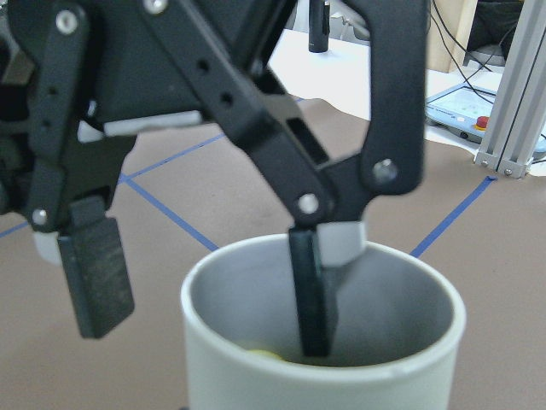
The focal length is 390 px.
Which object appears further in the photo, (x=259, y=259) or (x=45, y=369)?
(x=45, y=369)

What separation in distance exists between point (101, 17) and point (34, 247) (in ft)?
1.518

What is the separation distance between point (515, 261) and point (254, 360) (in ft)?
1.402

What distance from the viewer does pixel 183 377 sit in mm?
342

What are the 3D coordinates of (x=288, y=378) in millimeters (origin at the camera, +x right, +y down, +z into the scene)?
(4, 43, 98)

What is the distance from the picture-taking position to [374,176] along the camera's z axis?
0.099m

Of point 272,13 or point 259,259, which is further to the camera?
point 259,259

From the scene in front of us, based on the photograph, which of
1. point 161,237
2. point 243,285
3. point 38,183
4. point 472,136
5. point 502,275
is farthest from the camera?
point 472,136

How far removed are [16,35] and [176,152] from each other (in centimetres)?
55.2

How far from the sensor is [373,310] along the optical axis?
0.151 meters

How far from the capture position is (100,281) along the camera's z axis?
14.1 cm

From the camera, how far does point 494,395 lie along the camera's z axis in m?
0.318

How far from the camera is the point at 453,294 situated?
0.410ft

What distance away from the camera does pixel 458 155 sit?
0.602 metres

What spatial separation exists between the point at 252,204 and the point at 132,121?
1.384 feet

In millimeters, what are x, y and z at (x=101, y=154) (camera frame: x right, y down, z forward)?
(-57, -17, 132)

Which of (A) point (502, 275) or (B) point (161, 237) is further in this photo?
(B) point (161, 237)

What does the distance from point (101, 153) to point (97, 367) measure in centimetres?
29.2

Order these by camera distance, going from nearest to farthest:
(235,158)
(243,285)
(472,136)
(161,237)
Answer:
(243,285), (161,237), (235,158), (472,136)

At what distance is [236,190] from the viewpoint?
1.852ft

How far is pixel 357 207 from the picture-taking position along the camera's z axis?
104 millimetres

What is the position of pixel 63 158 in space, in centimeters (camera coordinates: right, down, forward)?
(-6.3, -1.4, 11.9)

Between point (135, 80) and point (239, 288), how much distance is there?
8.4 cm
